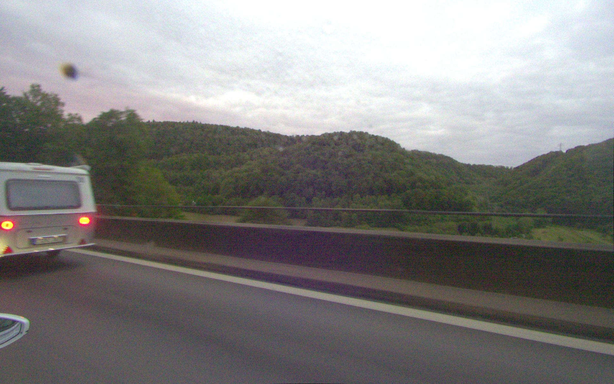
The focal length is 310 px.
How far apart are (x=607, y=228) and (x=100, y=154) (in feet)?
188

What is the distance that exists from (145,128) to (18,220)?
173ft

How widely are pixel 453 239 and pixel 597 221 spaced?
1.71 meters

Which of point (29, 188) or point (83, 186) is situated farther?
point (83, 186)

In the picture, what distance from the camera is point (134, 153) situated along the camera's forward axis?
5174 cm

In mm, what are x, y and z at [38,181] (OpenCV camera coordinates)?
(-4156, -235, 4853)

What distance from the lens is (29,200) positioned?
5.72 meters

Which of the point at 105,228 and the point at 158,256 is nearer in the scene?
the point at 105,228

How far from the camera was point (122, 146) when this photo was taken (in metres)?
48.3

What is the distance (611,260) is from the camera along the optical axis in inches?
152

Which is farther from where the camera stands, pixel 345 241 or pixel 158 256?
pixel 158 256

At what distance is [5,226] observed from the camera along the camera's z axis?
5378mm

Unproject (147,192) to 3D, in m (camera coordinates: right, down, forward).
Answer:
(-34.25, -1.05, 67.09)

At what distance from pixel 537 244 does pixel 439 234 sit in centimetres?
130

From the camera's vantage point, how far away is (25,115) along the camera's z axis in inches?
1968

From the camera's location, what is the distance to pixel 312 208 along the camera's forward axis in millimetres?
6296

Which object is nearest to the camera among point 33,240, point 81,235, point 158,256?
point 33,240

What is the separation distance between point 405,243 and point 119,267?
603 cm

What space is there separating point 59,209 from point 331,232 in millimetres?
4522

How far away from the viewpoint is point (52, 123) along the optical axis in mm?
50169

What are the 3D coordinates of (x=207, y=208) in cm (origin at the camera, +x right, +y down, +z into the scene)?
(-255, 26, 801)

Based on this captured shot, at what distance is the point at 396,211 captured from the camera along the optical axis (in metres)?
5.39

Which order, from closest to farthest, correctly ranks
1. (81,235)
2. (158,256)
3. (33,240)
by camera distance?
(33,240) → (81,235) → (158,256)
